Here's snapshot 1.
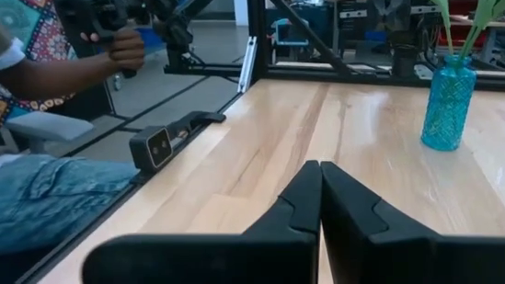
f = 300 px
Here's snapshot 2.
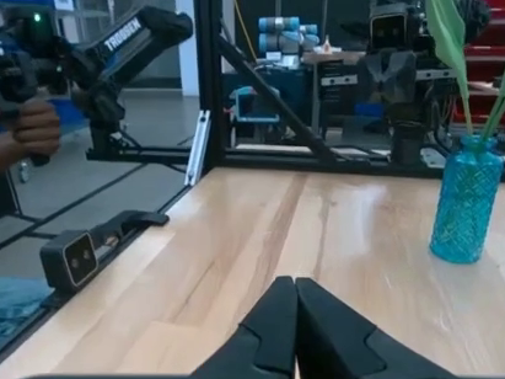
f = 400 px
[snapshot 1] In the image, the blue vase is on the right.
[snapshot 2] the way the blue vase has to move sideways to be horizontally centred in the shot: left.
